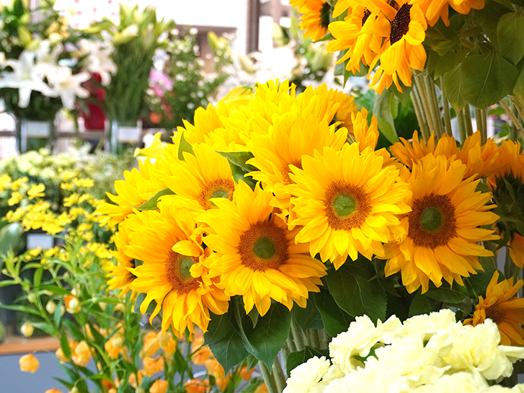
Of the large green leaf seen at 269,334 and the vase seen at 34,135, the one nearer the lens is the large green leaf.
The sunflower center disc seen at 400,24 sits 0.81 m from the camera.
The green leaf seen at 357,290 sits 0.89 m from the camera.
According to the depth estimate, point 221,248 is 0.85 m from the camera.
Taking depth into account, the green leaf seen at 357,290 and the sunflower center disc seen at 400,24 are 0.28 m apart.
